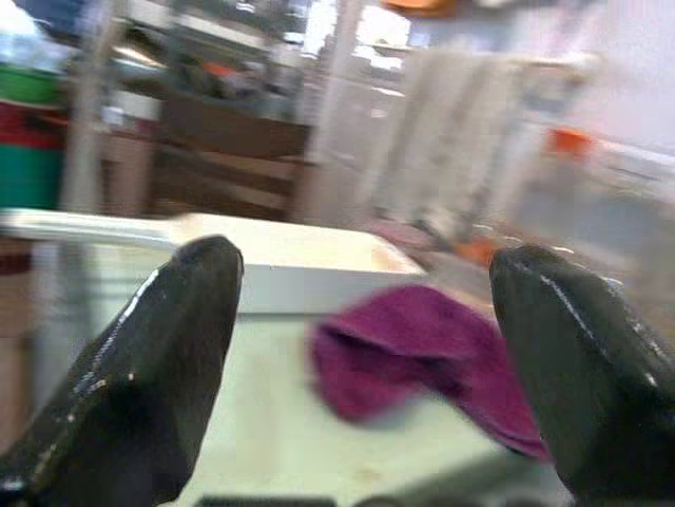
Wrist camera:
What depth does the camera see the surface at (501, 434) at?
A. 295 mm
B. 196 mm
A
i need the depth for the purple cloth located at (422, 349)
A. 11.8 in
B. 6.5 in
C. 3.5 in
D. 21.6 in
A
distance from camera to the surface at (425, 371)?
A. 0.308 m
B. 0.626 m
A
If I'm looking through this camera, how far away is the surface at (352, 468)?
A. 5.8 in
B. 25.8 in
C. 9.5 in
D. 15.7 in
C
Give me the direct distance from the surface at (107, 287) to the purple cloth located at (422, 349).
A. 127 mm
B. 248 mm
B
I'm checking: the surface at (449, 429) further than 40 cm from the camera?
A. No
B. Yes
A
